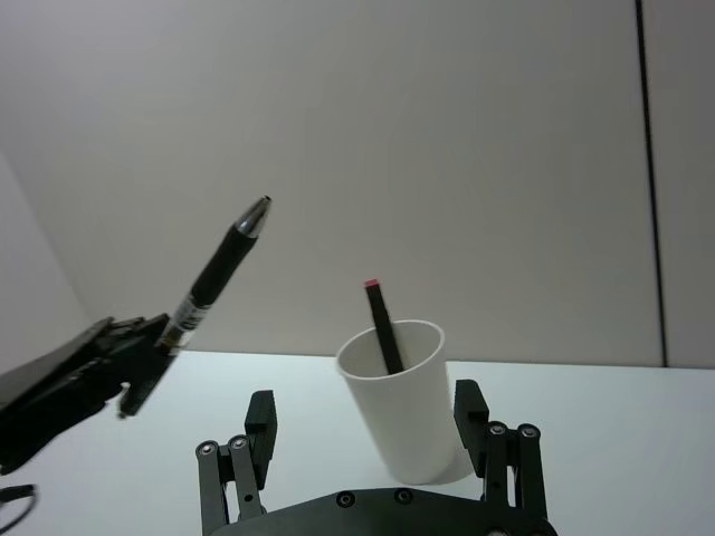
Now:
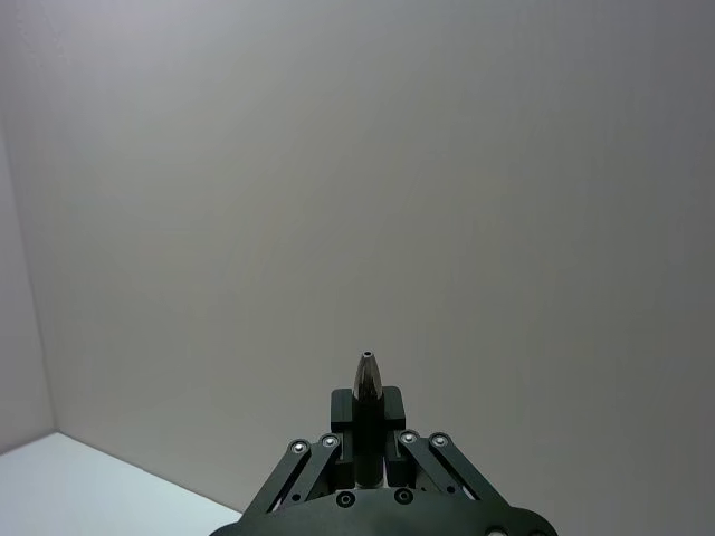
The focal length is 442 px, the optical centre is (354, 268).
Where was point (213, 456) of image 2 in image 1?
[246, 317]
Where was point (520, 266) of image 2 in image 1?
[454, 68]
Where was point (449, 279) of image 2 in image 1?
[402, 98]
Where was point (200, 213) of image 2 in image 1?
[180, 105]
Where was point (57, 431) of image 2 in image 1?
hidden
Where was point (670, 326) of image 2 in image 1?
[570, 82]
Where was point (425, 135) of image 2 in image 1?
out of view
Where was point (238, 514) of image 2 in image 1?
[278, 355]
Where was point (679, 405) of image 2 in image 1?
[585, 144]
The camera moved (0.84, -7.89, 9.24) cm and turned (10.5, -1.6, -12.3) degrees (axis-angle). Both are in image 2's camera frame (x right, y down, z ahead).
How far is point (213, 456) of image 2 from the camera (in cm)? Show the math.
Same point in image 1: (246, 317)
Lens distortion: small
Corrected for the turn = (246, 317) rotated by (-10.5, 1.6, 12.3) degrees = (239, 376)
Parallax in y = 376 − 456 = -80 px
Pixels from centre = 376 − 268 = 108 px
Depth = (focal length × move down − pixels from centre × move ahead) / parallax = (442 × (-7.89) − 108 × 9.24) / (-80) = (-3487.38 − 997.92) / (-80) = -4485.3 / (-80) = 56.1 cm
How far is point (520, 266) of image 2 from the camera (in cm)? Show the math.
Same point in image 1: (454, 68)
Lens distortion: small
Corrected for the turn = (454, 68) rotated by (-10.5, 1.6, 12.3) degrees = (491, 183)
Parallax in y = 183 − 266 = -83 px
Pixels from centre = 183 − 268 = -85 px
Depth = (focal length × move down − pixels from centre × move ahead) / parallax = (442 × (-7.89) − (-85) × 9.24) / (-83) = (-3487.38 − (-785.4)) / (-83) = -2701.98 / (-83) = 32.6 cm
